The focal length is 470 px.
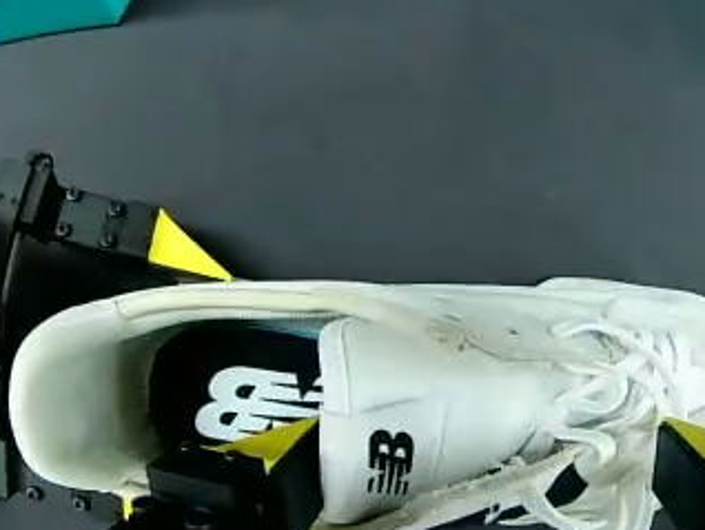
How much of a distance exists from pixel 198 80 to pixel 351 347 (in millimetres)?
187

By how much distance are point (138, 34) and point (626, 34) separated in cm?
29.9

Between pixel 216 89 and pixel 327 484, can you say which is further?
pixel 216 89

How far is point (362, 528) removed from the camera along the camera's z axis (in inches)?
4.15

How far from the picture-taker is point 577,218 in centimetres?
21.0

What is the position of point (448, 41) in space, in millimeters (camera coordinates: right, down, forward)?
(46, -121, 227)

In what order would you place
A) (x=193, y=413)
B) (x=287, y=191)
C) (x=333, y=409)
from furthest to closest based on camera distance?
(x=287, y=191) > (x=193, y=413) > (x=333, y=409)

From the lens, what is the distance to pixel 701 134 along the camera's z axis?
8.49 inches

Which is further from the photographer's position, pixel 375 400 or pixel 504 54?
pixel 504 54

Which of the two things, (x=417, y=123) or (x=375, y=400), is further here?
(x=417, y=123)

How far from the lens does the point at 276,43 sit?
0.751 feet

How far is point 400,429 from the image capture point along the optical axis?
0.331 ft

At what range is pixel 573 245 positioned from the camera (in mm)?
208

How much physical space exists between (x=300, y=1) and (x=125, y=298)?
194mm

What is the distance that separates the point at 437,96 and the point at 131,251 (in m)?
0.160

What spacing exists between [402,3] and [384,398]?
219 millimetres

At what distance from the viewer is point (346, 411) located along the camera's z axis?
99 millimetres

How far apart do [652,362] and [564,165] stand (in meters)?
0.126

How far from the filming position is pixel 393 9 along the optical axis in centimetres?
23.1

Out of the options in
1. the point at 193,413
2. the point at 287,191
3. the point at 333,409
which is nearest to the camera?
the point at 333,409

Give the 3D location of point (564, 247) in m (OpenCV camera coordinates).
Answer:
(0.101, -0.009, 0.208)

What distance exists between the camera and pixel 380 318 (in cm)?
11.2

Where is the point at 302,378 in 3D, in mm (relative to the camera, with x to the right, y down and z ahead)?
(-19, 40, 167)
